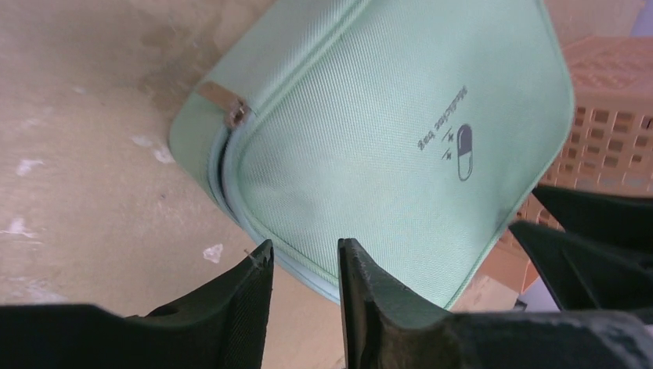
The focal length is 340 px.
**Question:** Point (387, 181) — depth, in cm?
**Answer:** 21.1

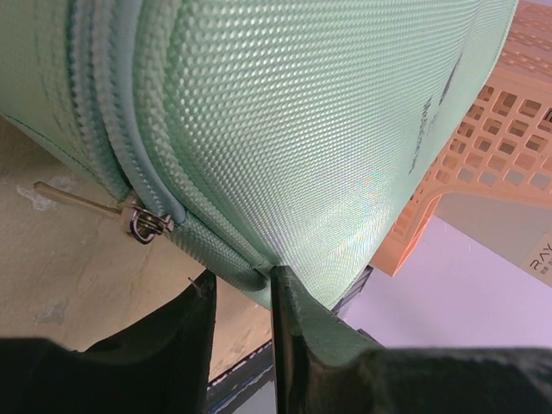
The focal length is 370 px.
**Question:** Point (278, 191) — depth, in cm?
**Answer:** 12.1

